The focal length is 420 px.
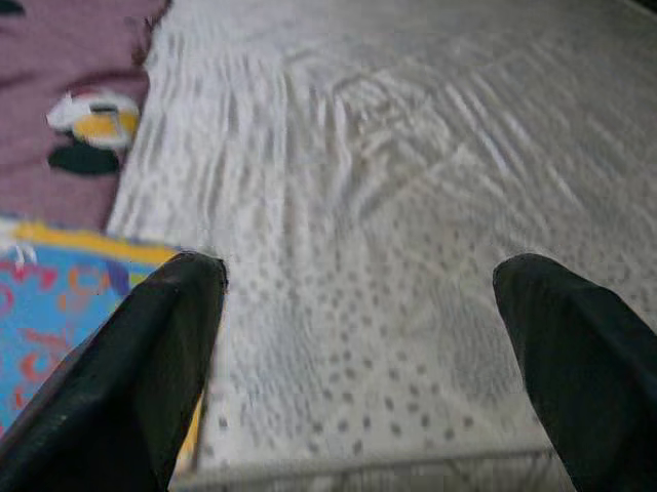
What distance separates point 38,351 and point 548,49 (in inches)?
36.82

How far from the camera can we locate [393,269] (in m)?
0.367

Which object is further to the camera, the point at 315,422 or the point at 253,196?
the point at 253,196

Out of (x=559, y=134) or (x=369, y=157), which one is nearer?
(x=369, y=157)

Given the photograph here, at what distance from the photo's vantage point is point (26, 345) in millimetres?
250

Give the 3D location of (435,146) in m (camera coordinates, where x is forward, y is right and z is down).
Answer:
(0.513, 0.131, -0.120)

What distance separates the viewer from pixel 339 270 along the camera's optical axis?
0.357 metres

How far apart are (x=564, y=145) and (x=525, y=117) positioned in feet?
0.235

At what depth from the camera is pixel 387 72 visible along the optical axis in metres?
0.634

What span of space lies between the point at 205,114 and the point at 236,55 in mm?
163

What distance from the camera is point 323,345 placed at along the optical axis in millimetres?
307

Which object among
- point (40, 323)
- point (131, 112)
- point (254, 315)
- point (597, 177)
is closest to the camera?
point (40, 323)

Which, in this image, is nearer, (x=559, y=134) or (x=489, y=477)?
(x=489, y=477)

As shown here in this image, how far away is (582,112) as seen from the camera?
0.640 m

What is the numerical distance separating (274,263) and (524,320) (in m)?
0.276

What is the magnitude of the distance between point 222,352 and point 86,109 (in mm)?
300

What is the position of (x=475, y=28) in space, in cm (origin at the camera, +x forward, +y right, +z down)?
(83.3, 29.4, -43.2)

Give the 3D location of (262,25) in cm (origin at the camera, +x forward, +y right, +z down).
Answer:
(68.7, -11.0, -36.2)

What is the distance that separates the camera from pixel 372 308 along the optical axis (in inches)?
13.21

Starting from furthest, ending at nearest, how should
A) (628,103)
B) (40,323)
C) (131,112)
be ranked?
1. (628,103)
2. (131,112)
3. (40,323)

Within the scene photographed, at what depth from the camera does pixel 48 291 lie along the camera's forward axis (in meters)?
0.275

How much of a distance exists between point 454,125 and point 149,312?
551 millimetres

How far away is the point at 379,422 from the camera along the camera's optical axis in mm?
276
